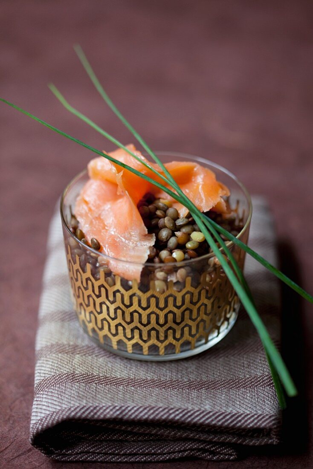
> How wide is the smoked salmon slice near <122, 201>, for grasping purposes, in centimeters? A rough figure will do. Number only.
4
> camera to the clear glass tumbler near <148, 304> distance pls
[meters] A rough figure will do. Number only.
0.35
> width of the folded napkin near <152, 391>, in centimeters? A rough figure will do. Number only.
10
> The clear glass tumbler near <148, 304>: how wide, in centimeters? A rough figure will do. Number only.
9
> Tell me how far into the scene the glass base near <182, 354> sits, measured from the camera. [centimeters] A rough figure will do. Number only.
38
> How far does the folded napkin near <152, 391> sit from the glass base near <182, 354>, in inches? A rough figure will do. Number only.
1
